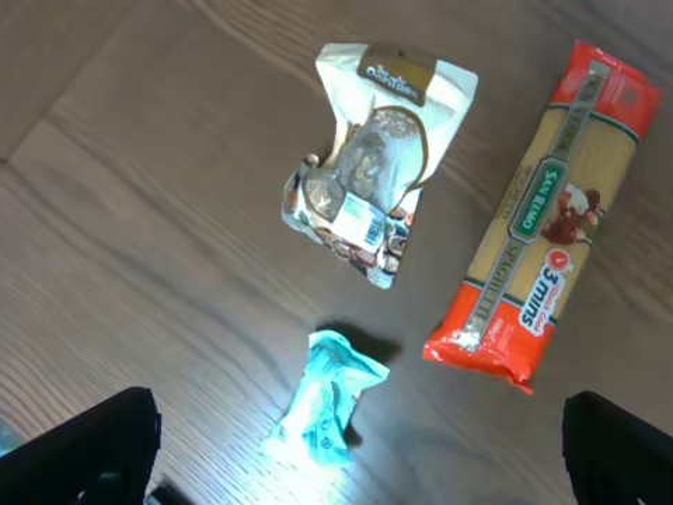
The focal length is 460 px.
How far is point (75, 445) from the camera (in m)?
0.069
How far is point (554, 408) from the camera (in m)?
0.399
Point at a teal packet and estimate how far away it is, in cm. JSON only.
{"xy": [342, 372], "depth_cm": 37.4}
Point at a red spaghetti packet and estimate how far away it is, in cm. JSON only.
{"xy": [491, 337], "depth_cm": 38.2}
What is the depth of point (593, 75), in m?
0.408
